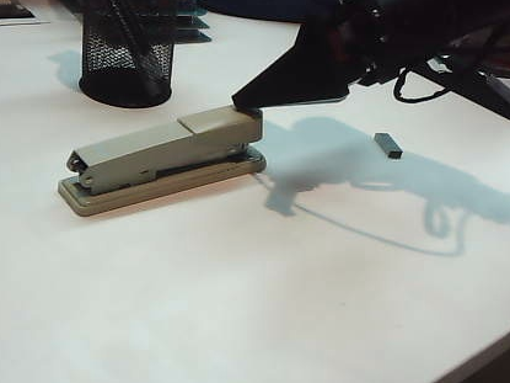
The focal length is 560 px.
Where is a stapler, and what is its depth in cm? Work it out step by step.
Location: (200, 149)
Endpoints: (59, 186), (261, 133)
Size in the image = √((261 − 59)² + (186 − 133)²) = 209 px
True size ≈ 15.4 cm
Distance from the camera = focal length × true size / size in the image = 560 × 15.4 / 209 = 41.3 cm
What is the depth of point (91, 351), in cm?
27.3
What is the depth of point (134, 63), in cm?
47.7
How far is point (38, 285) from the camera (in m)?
0.30
